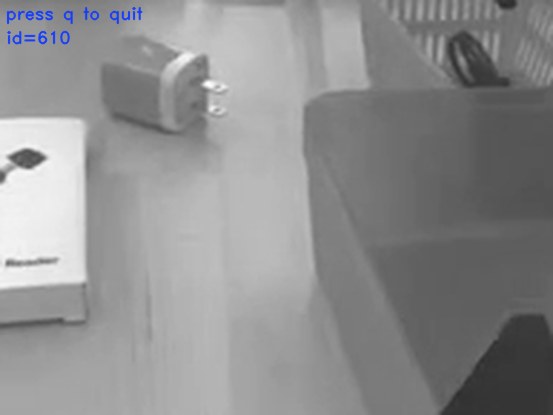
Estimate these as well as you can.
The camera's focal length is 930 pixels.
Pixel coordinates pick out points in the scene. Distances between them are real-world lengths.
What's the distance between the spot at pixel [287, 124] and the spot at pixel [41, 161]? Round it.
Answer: 12 centimetres
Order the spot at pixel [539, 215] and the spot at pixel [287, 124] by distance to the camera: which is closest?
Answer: the spot at pixel [539, 215]
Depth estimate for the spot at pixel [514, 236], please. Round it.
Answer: 40 centimetres
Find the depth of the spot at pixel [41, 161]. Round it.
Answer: 40 centimetres
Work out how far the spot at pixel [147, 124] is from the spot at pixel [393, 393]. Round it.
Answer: 24 centimetres
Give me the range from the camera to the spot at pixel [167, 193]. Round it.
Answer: 42 centimetres
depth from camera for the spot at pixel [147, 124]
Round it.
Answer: 46 centimetres
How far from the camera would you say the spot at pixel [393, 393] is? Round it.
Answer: 27 centimetres
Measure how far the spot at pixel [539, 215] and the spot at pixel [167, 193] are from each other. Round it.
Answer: 16 centimetres
